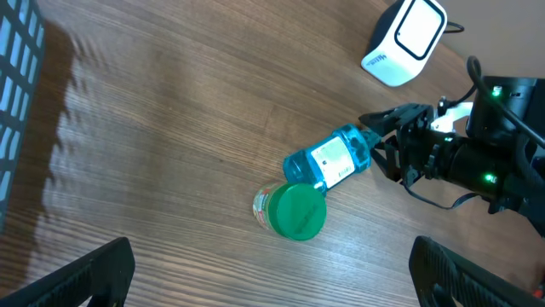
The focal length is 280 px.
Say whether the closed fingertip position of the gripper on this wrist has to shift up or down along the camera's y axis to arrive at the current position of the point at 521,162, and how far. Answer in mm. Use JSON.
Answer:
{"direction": "up", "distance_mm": 26}

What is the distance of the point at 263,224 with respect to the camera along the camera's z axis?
0.362 metres

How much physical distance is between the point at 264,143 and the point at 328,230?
0.167 meters

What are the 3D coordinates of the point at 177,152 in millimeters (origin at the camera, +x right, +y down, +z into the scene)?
(-121, -2, 350)

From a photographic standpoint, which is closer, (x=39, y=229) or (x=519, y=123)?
(x=519, y=123)

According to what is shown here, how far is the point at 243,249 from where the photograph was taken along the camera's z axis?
37.1 centimetres

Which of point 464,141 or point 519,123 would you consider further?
point 464,141

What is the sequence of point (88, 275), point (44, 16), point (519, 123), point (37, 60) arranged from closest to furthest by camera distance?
1. point (88, 275)
2. point (519, 123)
3. point (37, 60)
4. point (44, 16)

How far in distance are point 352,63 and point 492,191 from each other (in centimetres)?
29.0

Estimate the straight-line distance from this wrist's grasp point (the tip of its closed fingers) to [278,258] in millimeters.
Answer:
316

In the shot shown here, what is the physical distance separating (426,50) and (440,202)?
0.283 m

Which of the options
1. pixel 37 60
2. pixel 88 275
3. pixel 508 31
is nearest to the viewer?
pixel 88 275

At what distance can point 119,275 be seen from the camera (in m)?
0.087

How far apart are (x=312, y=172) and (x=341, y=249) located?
0.141 metres

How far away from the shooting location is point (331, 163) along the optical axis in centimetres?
39.6

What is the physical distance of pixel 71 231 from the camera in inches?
11.79

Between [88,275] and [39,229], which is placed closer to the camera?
[88,275]

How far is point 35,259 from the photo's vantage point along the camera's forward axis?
0.936ft

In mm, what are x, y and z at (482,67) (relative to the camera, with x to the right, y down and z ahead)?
(468, -193, 611)

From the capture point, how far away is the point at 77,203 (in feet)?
0.997

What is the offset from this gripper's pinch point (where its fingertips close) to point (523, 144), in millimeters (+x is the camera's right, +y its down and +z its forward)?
(227, -42, 152)

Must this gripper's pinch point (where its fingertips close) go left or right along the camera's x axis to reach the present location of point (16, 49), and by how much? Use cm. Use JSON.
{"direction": "left", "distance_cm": 20.9}

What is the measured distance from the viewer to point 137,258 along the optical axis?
12.67 inches

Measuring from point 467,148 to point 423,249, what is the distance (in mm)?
266

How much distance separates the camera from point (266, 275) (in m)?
0.381

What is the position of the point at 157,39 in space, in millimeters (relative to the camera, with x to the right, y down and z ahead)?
(-149, -147, 353)

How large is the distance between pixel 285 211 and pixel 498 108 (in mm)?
231
